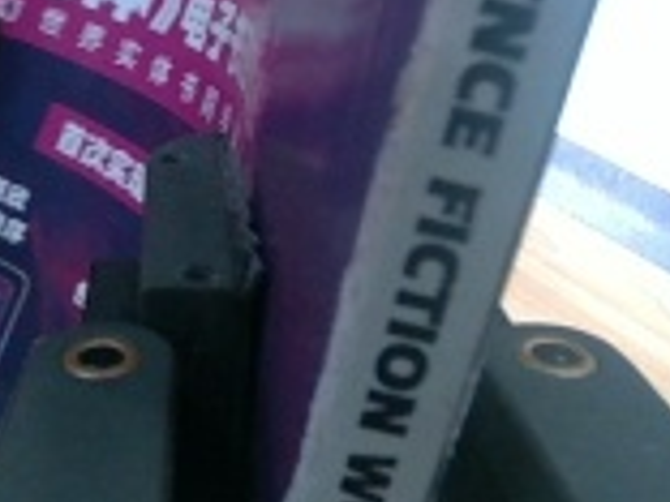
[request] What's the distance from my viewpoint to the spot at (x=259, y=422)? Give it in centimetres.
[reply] 7.7
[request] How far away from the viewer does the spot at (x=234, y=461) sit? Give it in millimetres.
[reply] 81
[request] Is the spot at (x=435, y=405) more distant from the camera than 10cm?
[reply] No
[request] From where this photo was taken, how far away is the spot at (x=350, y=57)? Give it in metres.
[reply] 0.061
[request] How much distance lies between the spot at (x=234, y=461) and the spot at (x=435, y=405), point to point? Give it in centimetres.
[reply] 2.6
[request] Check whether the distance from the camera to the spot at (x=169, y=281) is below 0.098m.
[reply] Yes
